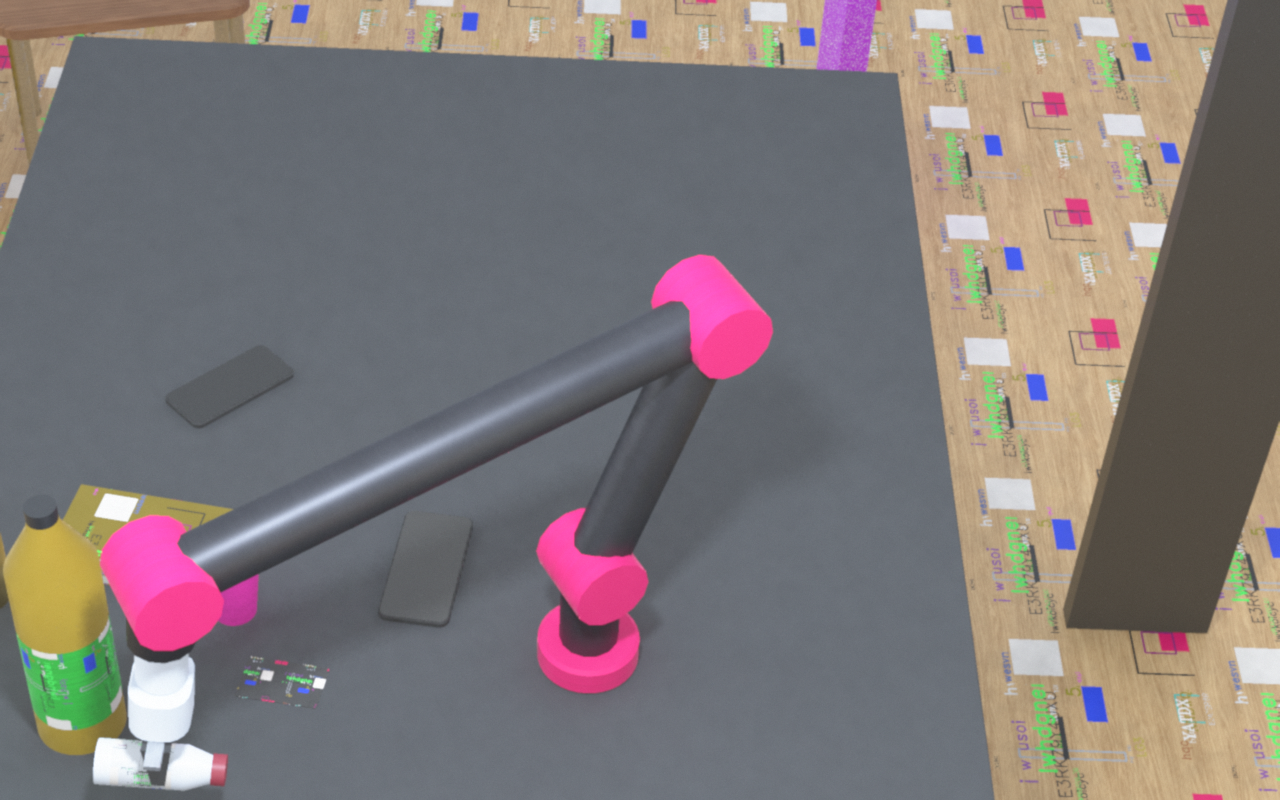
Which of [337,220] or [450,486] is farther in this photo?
[337,220]

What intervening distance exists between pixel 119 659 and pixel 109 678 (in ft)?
0.436

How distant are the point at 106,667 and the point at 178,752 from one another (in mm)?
132

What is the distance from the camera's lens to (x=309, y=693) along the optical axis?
7.426 ft

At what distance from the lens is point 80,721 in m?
2.160

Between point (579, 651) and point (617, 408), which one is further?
point (617, 408)

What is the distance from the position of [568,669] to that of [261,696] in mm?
316

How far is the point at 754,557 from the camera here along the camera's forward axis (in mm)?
2434

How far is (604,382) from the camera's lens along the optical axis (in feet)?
6.592

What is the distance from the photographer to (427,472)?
1.963 m

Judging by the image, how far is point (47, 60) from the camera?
4503 millimetres

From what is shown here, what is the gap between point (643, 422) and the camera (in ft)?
6.909

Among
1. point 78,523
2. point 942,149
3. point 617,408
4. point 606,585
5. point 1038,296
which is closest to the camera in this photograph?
point 606,585

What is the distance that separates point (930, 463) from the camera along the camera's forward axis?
100.60 inches

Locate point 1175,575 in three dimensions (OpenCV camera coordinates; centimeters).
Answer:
(83.0, 27.2, 341.5)

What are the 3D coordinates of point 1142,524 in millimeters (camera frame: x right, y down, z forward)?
(761, 189, 3338)

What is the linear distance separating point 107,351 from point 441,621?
59.4 cm
